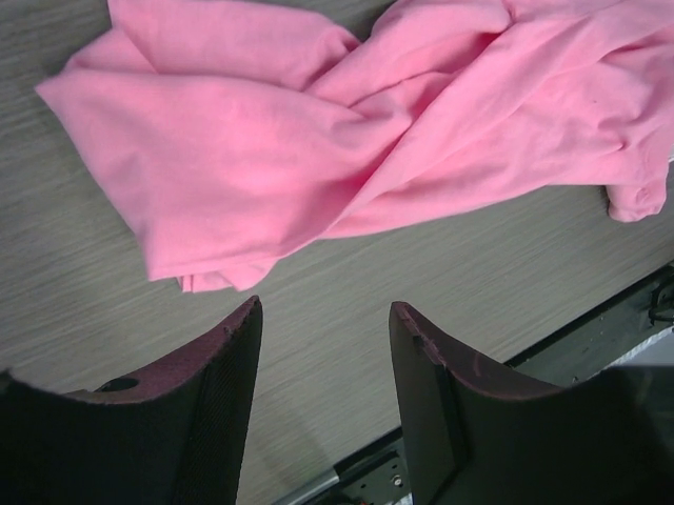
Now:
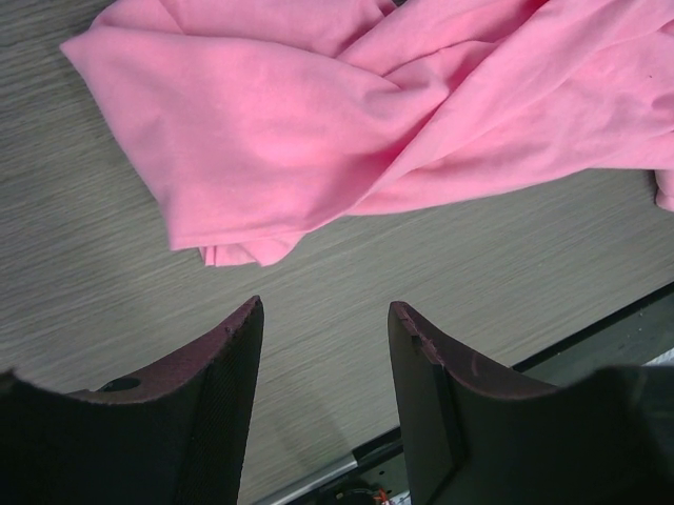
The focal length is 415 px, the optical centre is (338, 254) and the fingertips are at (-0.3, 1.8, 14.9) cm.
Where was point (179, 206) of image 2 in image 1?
[156, 238]
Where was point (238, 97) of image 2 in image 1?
[211, 131]
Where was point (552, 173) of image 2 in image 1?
[511, 191]
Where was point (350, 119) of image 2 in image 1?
[319, 149]
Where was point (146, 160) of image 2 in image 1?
[123, 194]
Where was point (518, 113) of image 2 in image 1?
[477, 137]
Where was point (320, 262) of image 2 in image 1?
[296, 284]
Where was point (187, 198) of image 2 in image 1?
[164, 230]
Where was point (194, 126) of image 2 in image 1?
[169, 161]
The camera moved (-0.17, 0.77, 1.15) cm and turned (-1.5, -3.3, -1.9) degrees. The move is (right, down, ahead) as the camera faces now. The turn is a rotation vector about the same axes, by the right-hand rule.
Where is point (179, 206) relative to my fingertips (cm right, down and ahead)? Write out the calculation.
Match in image 1: (156, 238)
Lens distortion: small
Without the rotation = (156, 238) rotated by (1.5, 3.3, 1.9) degrees = (184, 222)
Parallax in y = 222 - 206 = 16 px
Pixels from centre = 222 - 254 = -32 px
Depth = (focal length * move down - pixels from centre * move ahead) / parallax = (415 * 0.77 - (-32) * 1.15) / 16 = (319.55 - (-36.8)) / 16 = 356.35 / 16 = 22.3 cm
Right of the camera = (x - centre x) * depth / focal length = (179 - 338) * 22.3 / 415 = -8.5 cm
Down from the camera = (y - centre y) * depth / focal length = (206 - 254) * 22.3 / 415 = -2.6 cm
Offset = (right, down, depth) - fingertips = (-8.5, -2.6, 22.3) - (-0.3, 1.8, 14.9) = (-8.2, -4.4, 7.4) cm
Between the fingers? no
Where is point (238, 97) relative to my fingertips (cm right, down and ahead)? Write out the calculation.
Match in image 1: (211, 131)
Lens distortion: small
Without the rotation = (211, 131) rotated by (1.5, 3.3, 1.9) degrees = (240, 117)
Parallax in y = 117 - 97 = 20 px
Pixels from centre = 117 - 254 = -137 px
Depth = (focal length * move down - pixels from centre * move ahead) / parallax = (415 * 0.77 - (-137) * 1.15) / 20 = (319.55 - (-157.55)) / 20 = 477.1 / 20 = 23.9 cm
Right of the camera = (x - centre x) * depth / focal length = (238 - 338) * 23.9 / 415 = -5.8 cm
Down from the camera = (y - centre y) * depth / focal length = (97 - 254) * 23.9 / 415 = -9.0 cm
Offset = (right, down, depth) - fingertips = (-5.8, -9.0, 23.9) - (-0.3, 1.8, 14.9) = (-5.5, -10.8, 9.0) cm
Between the fingers? no
